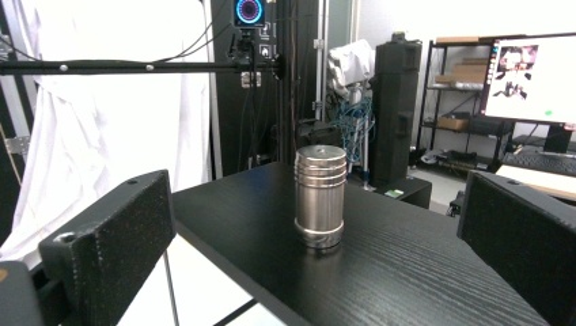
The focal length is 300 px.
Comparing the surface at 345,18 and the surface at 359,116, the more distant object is the surface at 345,18.
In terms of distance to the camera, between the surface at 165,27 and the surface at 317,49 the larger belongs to the surface at 317,49.
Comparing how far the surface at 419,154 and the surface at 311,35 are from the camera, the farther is the surface at 419,154.
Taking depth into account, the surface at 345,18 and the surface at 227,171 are 2.17 meters apart.
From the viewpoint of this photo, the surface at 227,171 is 2.11 meters away.
